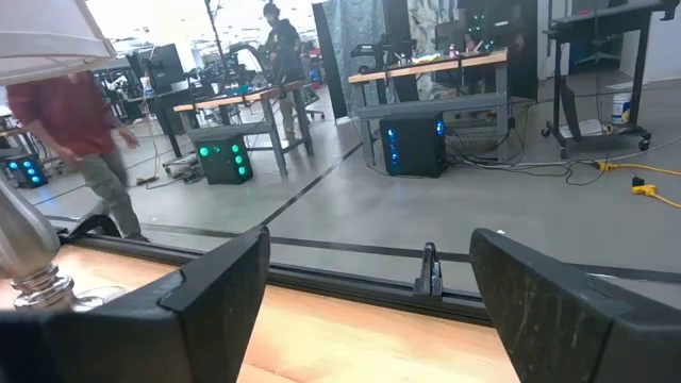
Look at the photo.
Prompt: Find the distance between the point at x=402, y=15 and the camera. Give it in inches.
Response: 124.6in.

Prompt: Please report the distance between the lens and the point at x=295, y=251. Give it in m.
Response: 2.182m.

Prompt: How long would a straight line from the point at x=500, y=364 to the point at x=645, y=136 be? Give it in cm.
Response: 323.0cm.

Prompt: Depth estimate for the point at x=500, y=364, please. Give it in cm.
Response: 25.9cm.

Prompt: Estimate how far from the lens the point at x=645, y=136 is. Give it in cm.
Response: 258.4cm.

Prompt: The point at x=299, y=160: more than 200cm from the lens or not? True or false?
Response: True.

